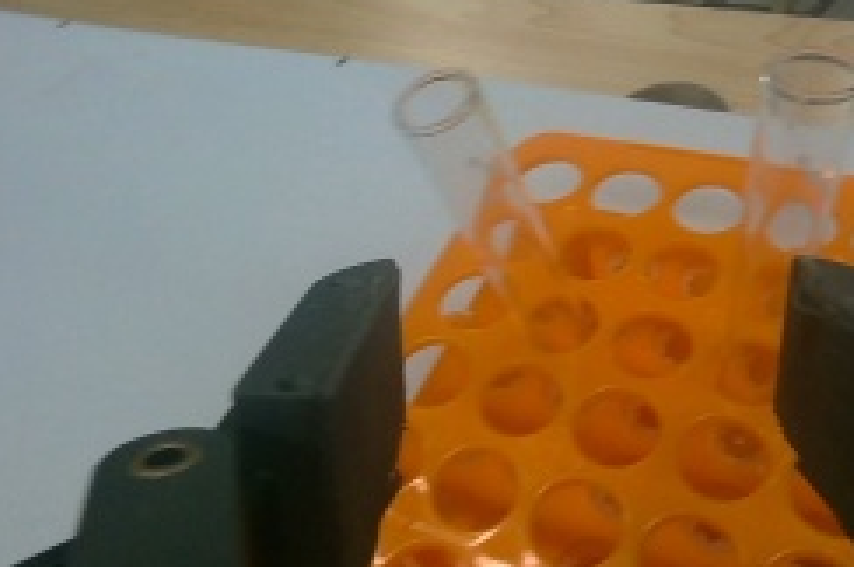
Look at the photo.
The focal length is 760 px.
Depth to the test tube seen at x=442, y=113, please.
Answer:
About 12.9 centimeters.
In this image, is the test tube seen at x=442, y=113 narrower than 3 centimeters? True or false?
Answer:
true
